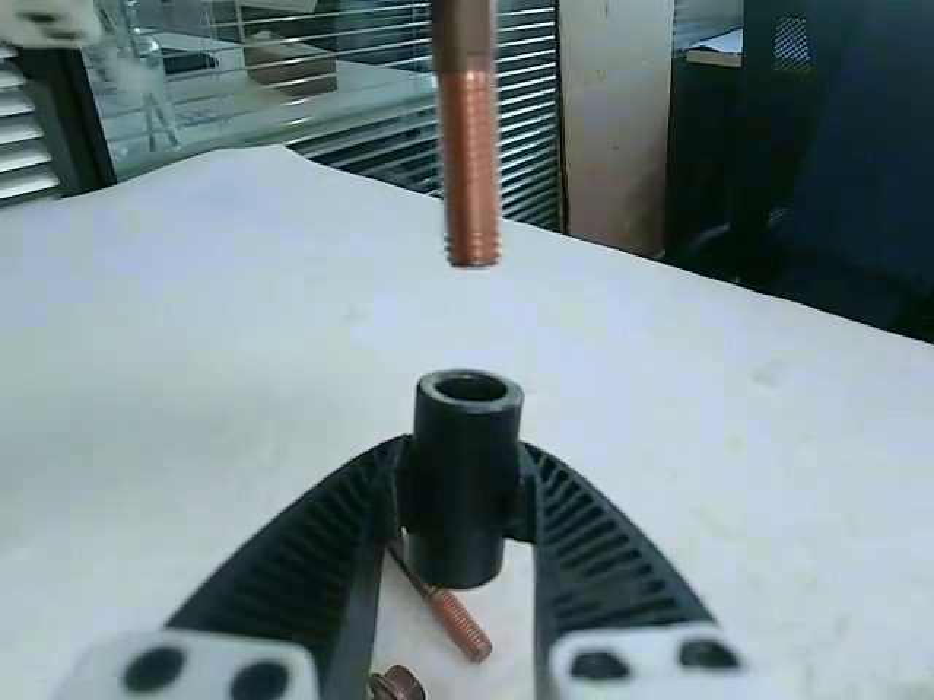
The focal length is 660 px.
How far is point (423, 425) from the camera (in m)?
0.120
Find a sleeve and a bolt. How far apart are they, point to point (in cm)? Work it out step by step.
Sleeve: pixel (467, 454), depth ≈ 11.7 cm
Bolt: pixel (467, 139), depth ≈ 10.3 cm
Gap in the image plane ≈ 5.2 cm
Depth gap = 11.7 − 10.3 = 1.4 cm
Straight-line distance = √(gap in the image plane² + depth gap²) = √(5.2² + 1.4²) = 5.4 cm
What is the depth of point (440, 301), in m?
0.454
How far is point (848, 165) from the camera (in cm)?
49.0
